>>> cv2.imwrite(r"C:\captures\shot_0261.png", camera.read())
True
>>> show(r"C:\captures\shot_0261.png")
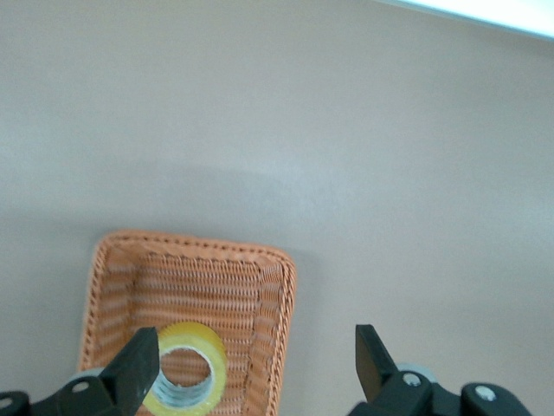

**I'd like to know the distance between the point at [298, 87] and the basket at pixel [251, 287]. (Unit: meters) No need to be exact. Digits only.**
0.29

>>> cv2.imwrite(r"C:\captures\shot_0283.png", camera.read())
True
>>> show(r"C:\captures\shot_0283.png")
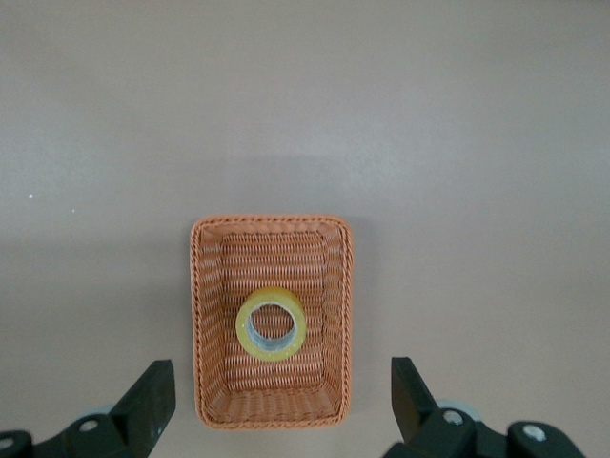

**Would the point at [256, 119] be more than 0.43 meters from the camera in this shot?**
yes

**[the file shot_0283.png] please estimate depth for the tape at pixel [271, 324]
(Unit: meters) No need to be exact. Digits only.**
0.63

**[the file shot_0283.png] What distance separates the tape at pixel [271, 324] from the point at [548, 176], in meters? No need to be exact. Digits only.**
0.53

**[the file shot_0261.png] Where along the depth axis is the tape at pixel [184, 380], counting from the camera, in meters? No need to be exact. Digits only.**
0.46

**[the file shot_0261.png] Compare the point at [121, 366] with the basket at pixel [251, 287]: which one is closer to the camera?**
point at [121, 366]

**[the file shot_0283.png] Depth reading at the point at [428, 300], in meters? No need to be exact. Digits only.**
0.63

